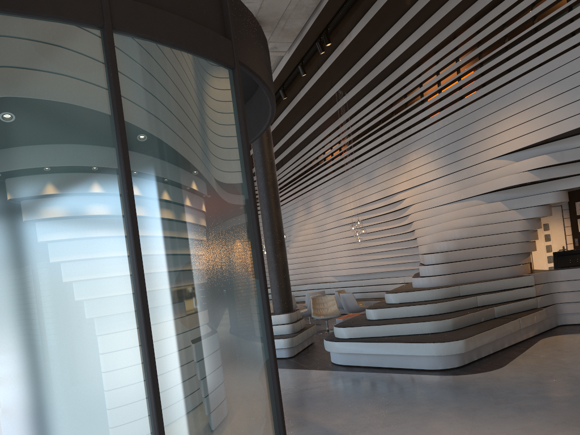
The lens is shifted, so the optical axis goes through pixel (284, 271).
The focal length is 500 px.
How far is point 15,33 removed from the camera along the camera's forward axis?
1541mm

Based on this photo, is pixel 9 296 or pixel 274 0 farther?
pixel 274 0

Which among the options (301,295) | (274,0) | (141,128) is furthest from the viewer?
(301,295)

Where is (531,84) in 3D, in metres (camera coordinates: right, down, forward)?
(3.65, -2.77, 7.38)

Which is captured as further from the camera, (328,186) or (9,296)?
(328,186)

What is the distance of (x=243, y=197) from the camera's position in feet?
7.01

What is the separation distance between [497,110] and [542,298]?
10.2 feet

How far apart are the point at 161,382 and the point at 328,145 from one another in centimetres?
1373

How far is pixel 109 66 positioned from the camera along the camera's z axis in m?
1.68

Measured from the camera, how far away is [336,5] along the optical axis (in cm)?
874

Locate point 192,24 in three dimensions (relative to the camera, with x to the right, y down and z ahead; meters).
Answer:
(-0.36, -0.97, 1.95)

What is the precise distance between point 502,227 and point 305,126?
26.3 feet

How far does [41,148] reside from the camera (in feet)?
5.11

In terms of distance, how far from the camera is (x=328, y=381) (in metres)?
6.37

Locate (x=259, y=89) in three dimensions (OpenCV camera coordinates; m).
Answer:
(-0.17, -1.21, 3.32)

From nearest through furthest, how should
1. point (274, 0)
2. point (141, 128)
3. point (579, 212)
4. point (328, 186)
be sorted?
1. point (141, 128)
2. point (274, 0)
3. point (579, 212)
4. point (328, 186)

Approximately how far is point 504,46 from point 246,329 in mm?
7750

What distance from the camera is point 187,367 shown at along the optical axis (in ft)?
5.92

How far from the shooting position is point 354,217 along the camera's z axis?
44.7 feet

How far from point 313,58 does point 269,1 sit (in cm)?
277

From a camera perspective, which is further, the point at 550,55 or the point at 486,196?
the point at 486,196

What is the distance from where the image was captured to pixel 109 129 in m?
1.68

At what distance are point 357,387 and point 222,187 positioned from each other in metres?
4.39
